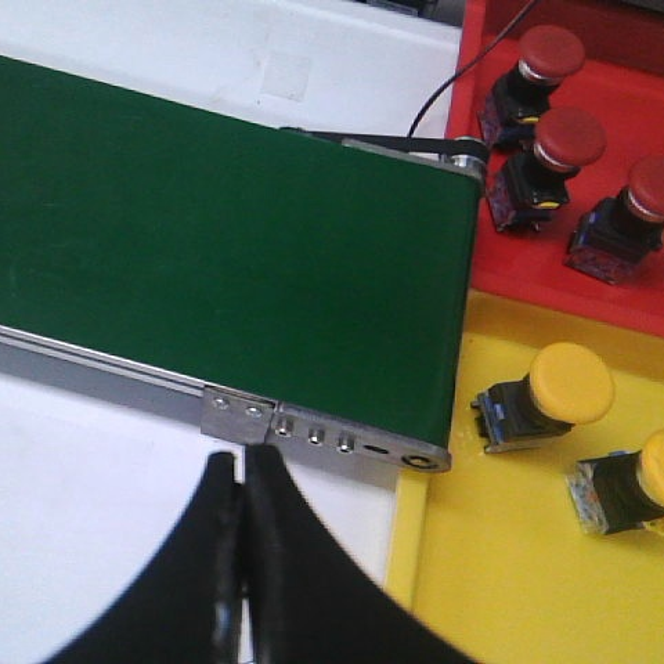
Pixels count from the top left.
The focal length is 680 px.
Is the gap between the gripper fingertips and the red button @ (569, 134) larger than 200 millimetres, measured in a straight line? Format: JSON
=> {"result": true}
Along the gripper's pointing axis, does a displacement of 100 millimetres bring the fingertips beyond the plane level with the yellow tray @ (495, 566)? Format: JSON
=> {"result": false}
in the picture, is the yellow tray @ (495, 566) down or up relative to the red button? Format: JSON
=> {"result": "down"}
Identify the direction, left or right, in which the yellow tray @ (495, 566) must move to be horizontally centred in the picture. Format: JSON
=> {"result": "left"}
